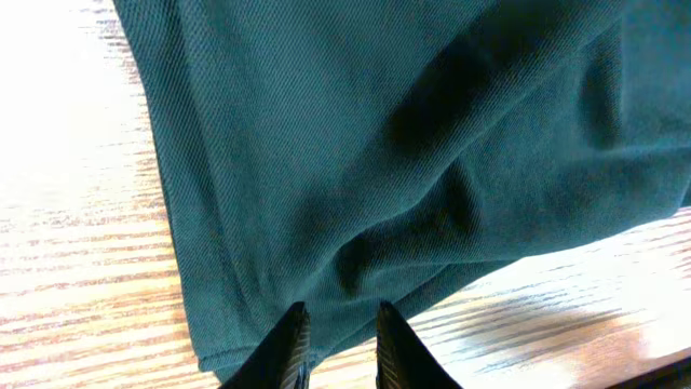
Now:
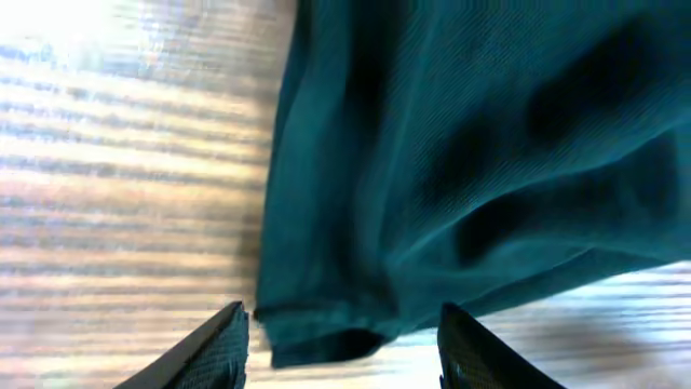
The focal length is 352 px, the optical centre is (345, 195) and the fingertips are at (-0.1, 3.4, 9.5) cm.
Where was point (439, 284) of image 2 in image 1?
[340, 314]
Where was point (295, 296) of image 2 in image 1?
[225, 348]
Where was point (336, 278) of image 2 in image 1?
[249, 325]
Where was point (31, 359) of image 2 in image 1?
out of view
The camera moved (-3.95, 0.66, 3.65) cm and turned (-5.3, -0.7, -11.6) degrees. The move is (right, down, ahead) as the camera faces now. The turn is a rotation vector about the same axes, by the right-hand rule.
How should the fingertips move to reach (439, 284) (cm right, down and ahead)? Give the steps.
Match in image 1: (340, 314)
Lens distortion: small
Corrected for the turn = (340, 314) rotated by (5.3, 0.7, 11.6) degrees = (324, 276)
Shift in x = 324 - 439 = -115 px
Pixels from centre = 324 - 345 = -21 px
Depth = (focal length * move right - pixels from centre * move ahead) / shift = (352 * (-3.95) - (-21) * 3.65) / (-115) = (-1390.4 - (-76.65)) / (-115) = -1313.75 / (-115) = 11.4 cm
Right of the camera = (x - centre x) * depth / focal length = (439 - 345) * 11.4 / 352 = 3.0 cm
Down from the camera = (y - centre y) * depth / focal length = (284 - 195) * 11.4 / 352 = 2.9 cm
Offset = (right, down, depth) - fingertips = (3.0, 2.9, 11.4) - (-0.1, 3.4, 9.5) = (3.1, -0.5, 1.9) cm
Between the fingers? no
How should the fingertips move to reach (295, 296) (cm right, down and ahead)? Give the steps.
Match in image 1: (225, 348)
Lens distortion: small
Corrected for the turn = (225, 348) rotated by (5.3, 0.7, 11.6) degrees = (209, 285)
Shift in x = 209 - 295 = -86 px
Pixels from centre = 209 - 345 = -136 px
Depth = (focal length * move right - pixels from centre * move ahead) / shift = (352 * (-3.95) - (-136) * 3.65) / (-86) = (-1390.4 - (-496.4)) / (-86) = -894 / (-86) = 10.4 cm
Right of the camera = (x - centre x) * depth / focal length = (295 - 345) * 10.4 / 352 = -1.5 cm
Down from the camera = (y - centre y) * depth / focal length = (296 - 195) * 10.4 / 352 = 3.0 cm
Offset = (right, down, depth) - fingertips = (-1.5, 3.0, 10.4) - (-0.1, 3.4, 9.5) = (-1.4, -0.4, 0.9) cm
Between the fingers? maybe
